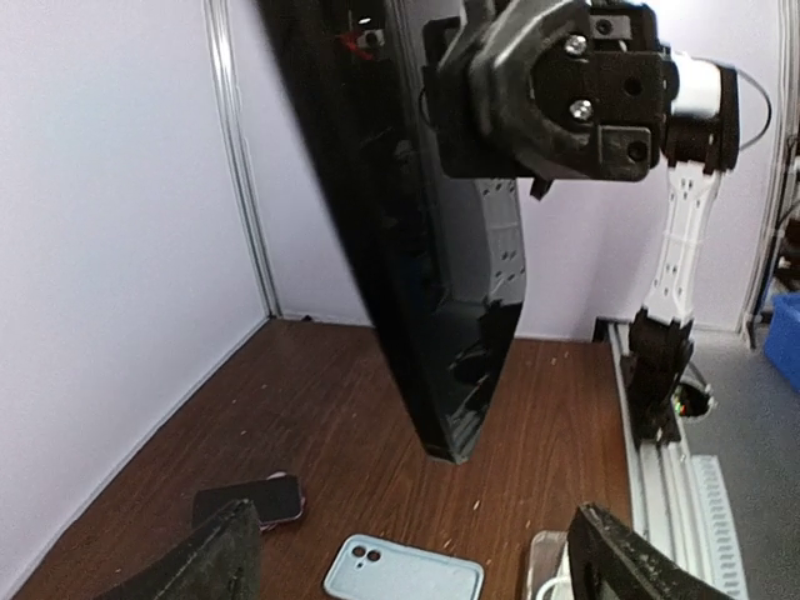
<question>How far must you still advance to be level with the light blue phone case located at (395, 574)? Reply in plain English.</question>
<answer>Looking down the gripper's axis, the fingertips are behind the light blue phone case located at (395, 574) by 6.6 in.</answer>
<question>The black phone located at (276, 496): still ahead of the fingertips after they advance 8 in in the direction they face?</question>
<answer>yes</answer>
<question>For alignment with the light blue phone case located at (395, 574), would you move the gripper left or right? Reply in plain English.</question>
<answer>Relative to the end effector, the light blue phone case located at (395, 574) falls on the left.</answer>
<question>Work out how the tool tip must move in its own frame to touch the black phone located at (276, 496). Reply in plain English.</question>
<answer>In the gripper's frame, the offset from the fingertips to the black phone located at (276, 496) is 6.5 in to the left, 12.0 in down and 10.4 in forward.</answer>
